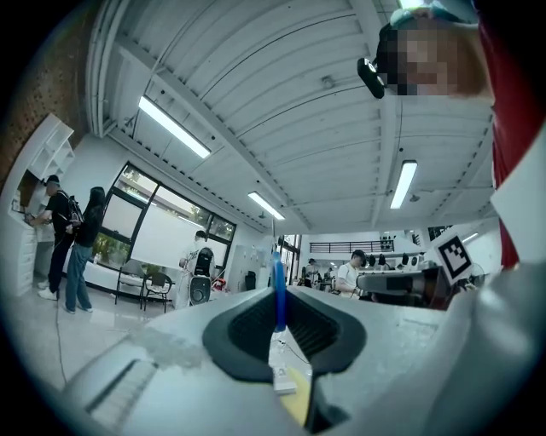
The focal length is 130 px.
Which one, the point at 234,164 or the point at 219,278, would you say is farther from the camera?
the point at 219,278

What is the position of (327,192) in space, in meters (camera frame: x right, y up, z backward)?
(1.053, 0.582, -2.506)

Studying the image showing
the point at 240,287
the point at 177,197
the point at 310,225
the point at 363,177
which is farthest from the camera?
the point at 310,225

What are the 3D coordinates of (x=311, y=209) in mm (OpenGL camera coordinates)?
(929, 268, -3248)

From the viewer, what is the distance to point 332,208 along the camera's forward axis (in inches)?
118.12

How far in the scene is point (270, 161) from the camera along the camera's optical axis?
2.02 metres

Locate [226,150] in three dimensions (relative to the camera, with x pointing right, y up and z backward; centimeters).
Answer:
(-81.2, 115.7, -189.2)

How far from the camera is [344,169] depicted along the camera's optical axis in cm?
186.9

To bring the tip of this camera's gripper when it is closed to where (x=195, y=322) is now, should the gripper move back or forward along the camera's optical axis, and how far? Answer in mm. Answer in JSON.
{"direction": "back", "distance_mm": 43}

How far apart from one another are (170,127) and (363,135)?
242.1 centimetres

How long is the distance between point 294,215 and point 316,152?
181.3cm

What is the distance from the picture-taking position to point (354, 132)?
1279mm

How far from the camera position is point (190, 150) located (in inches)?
75.14

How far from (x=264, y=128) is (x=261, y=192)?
5.029ft

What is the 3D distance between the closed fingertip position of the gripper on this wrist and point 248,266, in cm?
383.0

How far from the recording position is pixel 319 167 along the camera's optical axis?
1.96 meters

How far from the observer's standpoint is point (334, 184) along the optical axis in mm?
2256

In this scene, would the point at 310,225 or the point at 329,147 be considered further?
the point at 310,225

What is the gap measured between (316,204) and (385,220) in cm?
219.4

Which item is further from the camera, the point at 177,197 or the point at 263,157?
the point at 177,197

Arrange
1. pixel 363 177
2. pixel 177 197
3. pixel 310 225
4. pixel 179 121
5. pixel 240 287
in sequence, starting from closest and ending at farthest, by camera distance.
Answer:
1. pixel 179 121
2. pixel 363 177
3. pixel 177 197
4. pixel 240 287
5. pixel 310 225

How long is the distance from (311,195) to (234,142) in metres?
1.85

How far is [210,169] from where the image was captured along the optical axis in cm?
238.4

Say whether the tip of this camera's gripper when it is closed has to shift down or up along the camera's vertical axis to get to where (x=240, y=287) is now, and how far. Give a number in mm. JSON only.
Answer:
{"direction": "down", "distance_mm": 1785}

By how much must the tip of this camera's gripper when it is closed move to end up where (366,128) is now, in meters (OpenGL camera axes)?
(1.097, 1.184, -1.068)

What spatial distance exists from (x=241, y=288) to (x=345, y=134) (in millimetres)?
3978

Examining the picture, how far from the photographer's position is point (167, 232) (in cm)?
253.9
